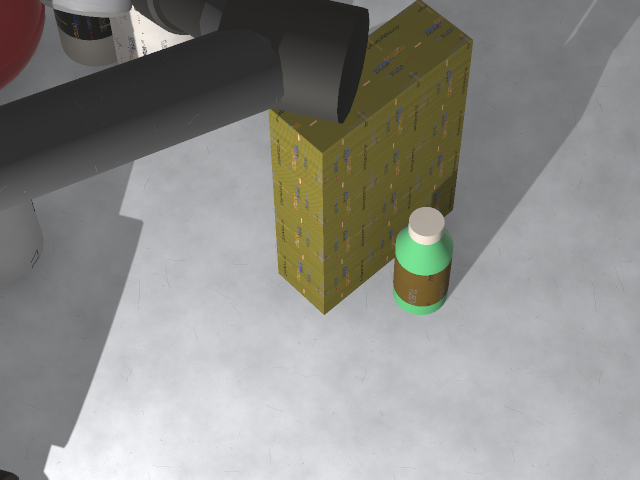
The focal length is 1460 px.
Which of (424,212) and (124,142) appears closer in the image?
(124,142)

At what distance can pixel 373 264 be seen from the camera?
4.331 feet

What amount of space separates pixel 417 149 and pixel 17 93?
0.451m

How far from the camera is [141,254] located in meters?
1.351

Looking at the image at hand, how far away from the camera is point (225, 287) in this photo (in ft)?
4.367

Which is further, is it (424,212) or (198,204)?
(198,204)

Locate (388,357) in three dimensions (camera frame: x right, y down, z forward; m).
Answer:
(0.060, 0.104, 1.290)

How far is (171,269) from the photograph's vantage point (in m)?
1.342

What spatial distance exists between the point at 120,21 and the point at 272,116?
0.273 meters

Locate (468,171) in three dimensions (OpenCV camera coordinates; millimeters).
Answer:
(142, -65, 1399)

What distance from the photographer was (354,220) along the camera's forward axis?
1229mm

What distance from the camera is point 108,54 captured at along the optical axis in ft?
4.802

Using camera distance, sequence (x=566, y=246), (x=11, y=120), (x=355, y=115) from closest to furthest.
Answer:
(x=11, y=120), (x=355, y=115), (x=566, y=246)

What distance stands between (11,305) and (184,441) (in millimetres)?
212

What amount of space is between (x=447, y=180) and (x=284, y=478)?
1.003ft

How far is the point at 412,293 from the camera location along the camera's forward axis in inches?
50.60

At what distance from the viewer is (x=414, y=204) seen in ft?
4.264
